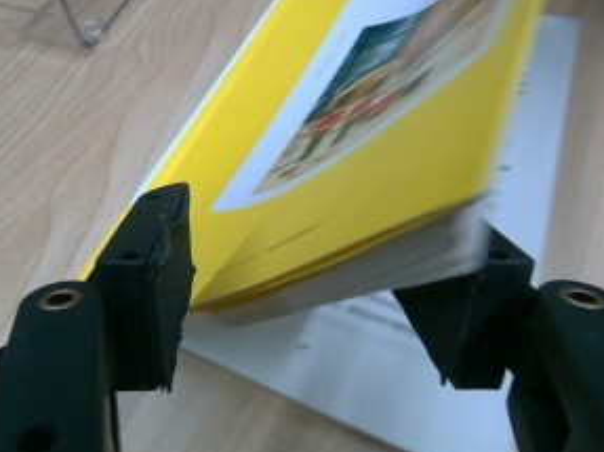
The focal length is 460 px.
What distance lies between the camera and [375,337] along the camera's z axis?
0.523ft

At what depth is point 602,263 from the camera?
0.582 ft

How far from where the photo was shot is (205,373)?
0.493 feet

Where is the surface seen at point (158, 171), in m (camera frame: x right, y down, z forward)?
(-0.061, -0.023, 0.191)

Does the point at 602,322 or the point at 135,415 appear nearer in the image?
the point at 602,322

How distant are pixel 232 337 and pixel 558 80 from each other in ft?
0.640

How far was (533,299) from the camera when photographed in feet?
0.243

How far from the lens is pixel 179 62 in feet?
0.759

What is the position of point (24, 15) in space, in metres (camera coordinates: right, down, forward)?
(-0.160, -0.122, 0.250)

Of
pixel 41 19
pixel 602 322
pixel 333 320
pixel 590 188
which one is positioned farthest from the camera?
pixel 41 19

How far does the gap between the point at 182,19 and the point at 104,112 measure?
0.076m

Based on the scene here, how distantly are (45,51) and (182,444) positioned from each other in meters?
0.214

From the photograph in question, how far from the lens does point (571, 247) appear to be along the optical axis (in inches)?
7.12

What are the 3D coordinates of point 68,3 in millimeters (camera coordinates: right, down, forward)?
(-136, -130, 255)

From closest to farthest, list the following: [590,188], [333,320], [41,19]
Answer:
[333,320] → [590,188] → [41,19]

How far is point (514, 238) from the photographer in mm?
182

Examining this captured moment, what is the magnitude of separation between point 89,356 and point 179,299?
3.6 centimetres

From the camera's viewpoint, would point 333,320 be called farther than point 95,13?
No

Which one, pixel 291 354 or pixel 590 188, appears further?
pixel 590 188

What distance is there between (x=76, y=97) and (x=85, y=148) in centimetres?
3.5

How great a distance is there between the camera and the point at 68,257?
0.170 metres

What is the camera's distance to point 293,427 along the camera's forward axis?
0.469ft
